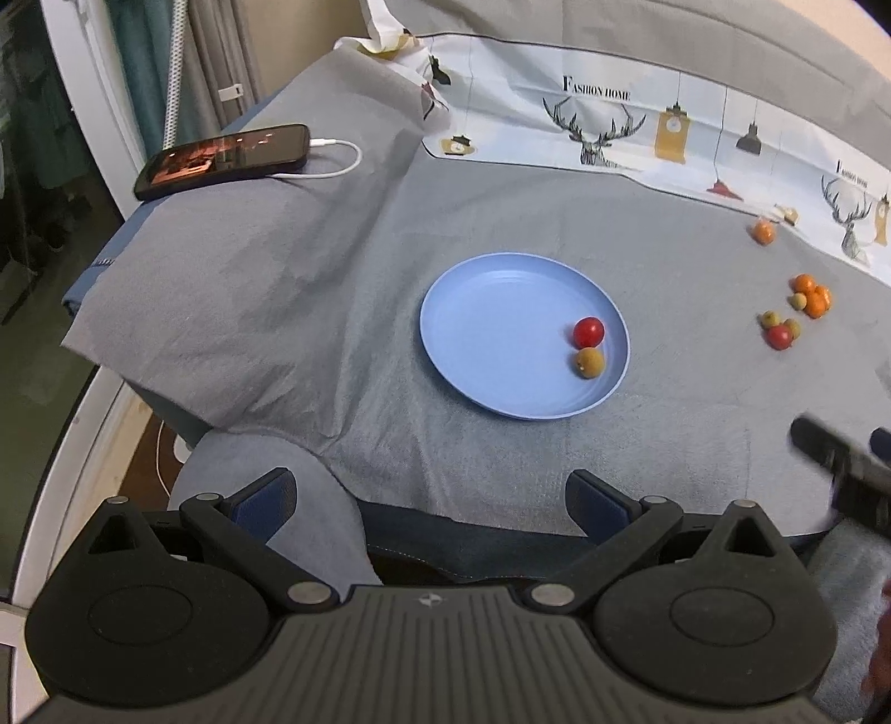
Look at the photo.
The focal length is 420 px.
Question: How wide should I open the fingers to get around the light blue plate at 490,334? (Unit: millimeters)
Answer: 199

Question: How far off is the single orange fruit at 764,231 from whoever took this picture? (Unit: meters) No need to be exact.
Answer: 0.48

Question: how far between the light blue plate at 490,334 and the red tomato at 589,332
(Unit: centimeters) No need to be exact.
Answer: 9

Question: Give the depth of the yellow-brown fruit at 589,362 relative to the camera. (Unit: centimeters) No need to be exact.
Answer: 35

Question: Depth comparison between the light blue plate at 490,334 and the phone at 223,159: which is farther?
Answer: light blue plate

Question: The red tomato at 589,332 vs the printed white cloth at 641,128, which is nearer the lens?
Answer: red tomato

